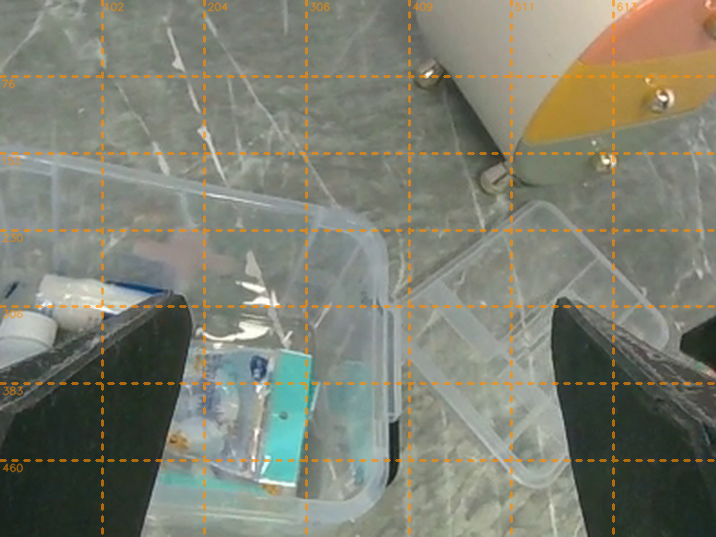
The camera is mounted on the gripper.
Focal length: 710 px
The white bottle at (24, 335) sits 38.4 centimetres from the camera.
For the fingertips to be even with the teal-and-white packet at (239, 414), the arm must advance 9.4 centimetres.
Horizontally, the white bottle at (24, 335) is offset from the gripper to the left.
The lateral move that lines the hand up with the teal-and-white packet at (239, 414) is 9.1 centimetres to the left.
